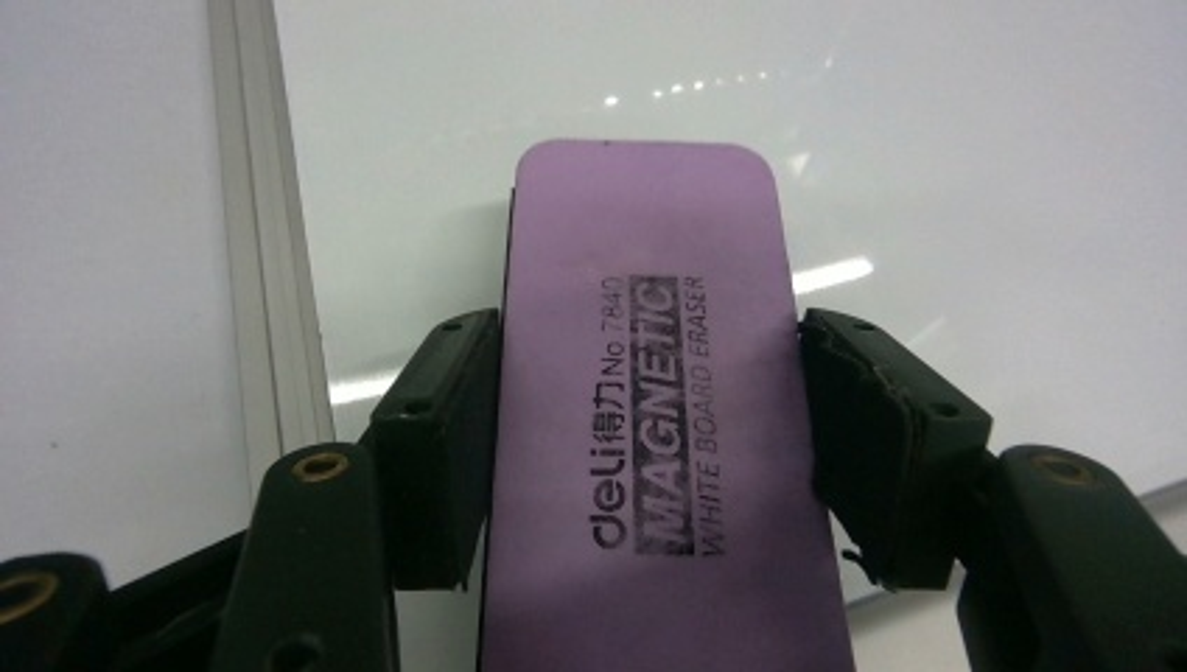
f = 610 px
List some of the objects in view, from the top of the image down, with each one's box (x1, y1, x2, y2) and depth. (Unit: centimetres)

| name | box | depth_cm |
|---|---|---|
| whiteboard | [277, 0, 1187, 493] | 16.3 |
| whiteboard | [0, 0, 249, 585] | 13.7 |

